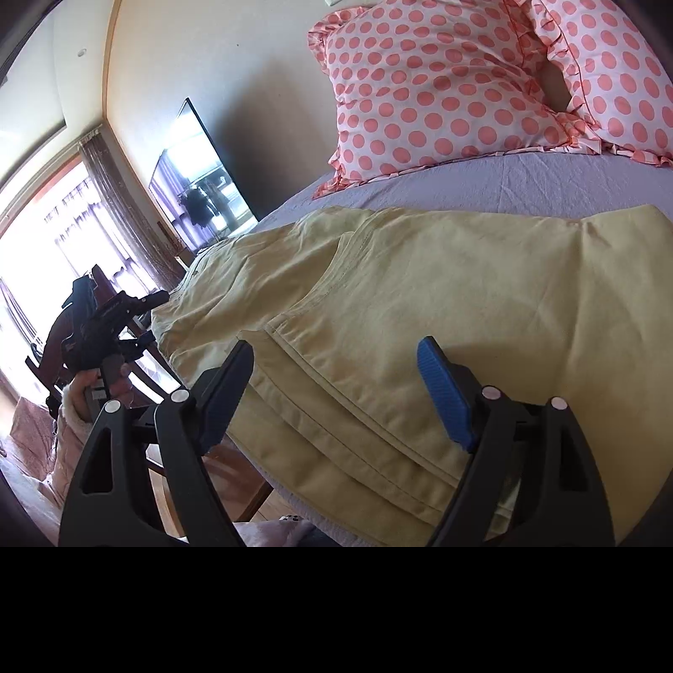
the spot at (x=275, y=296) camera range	217 millimeters
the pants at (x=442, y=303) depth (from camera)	132 millimeters
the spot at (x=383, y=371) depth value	114 millimeters
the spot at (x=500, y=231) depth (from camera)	148 millimeters
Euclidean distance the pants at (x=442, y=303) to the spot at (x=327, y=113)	648 millimeters
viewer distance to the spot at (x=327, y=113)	597 millimeters
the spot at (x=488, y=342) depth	99 millimeters
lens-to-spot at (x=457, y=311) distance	122 millimeters
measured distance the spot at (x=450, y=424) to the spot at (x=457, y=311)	65 millimeters
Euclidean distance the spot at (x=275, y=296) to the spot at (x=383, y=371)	130 millimeters
